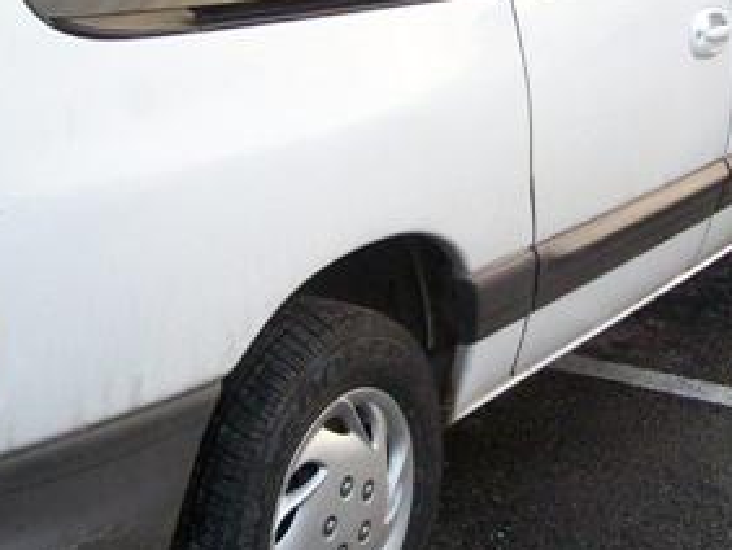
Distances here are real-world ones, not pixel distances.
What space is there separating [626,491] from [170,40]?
1871 millimetres

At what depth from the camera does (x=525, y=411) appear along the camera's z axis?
419cm

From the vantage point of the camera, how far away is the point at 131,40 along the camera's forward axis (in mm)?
2289

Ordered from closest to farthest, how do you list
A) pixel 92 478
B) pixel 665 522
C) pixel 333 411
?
pixel 92 478 → pixel 333 411 → pixel 665 522

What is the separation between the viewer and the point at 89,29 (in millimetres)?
2242

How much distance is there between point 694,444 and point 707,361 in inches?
22.8

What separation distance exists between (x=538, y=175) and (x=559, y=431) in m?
1.19

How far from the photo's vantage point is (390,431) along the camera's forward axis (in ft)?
9.51

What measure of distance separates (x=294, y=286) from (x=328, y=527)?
487mm

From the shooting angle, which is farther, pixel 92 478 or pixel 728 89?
pixel 728 89

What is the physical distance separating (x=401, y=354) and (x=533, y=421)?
4.61ft

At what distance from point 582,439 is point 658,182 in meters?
0.80

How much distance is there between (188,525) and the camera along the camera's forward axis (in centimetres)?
255

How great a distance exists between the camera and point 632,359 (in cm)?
453

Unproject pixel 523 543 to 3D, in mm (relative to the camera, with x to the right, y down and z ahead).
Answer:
(349, 594, 3503)

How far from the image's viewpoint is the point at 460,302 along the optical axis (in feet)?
9.67

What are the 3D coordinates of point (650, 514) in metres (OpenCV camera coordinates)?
(0.66, 0.56, 3.63)

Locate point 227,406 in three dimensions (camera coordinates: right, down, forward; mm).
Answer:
(-217, 206, 2532)

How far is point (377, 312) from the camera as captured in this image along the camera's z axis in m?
2.84

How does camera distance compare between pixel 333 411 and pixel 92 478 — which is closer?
pixel 92 478

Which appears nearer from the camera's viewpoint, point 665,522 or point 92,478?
point 92,478

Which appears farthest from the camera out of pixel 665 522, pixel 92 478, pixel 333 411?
pixel 665 522

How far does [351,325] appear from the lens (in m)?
2.68
